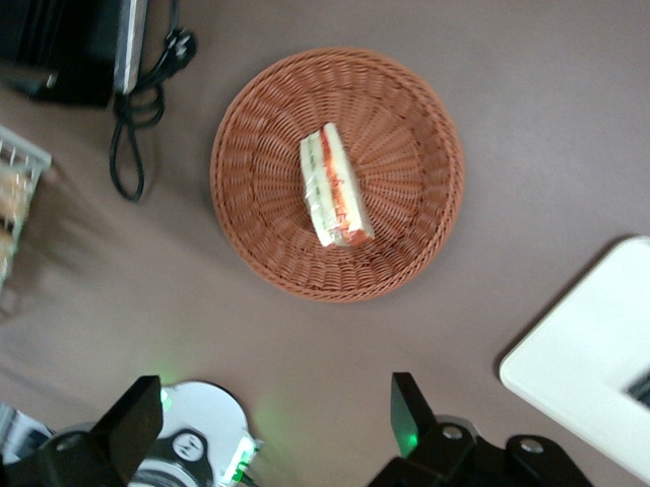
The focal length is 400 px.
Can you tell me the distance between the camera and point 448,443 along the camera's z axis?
10.2 centimetres

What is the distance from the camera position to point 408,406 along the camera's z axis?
0.12 meters

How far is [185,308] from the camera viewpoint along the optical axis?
23.25 inches

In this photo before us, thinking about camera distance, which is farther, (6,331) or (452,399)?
(6,331)

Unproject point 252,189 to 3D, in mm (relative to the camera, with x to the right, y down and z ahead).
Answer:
(-98, -77, 510)

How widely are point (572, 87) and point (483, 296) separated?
0.893ft

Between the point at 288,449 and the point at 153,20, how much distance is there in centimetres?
65.0

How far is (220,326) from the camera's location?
0.59m

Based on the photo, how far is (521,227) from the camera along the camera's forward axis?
0.50m

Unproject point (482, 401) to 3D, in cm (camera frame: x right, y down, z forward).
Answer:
(22.9, 22.5, 57.8)

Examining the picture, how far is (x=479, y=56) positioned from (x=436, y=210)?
0.18m

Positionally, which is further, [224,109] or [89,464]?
[224,109]

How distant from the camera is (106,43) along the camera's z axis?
17.85 inches

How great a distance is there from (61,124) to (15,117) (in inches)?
2.54

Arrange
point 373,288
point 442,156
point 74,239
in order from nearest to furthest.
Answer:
point 442,156 → point 373,288 → point 74,239

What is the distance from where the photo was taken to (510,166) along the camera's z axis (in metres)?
0.48

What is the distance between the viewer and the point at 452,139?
0.42 m

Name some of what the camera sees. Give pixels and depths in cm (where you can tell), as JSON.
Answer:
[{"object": "cream tray", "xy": [579, 355], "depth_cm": 53.8}, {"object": "looped cable", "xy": [133, 142]}, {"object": "sandwich", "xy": [334, 185], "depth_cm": 41.8}, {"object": "round reddish-brown basket", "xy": [255, 238], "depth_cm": 50.6}]
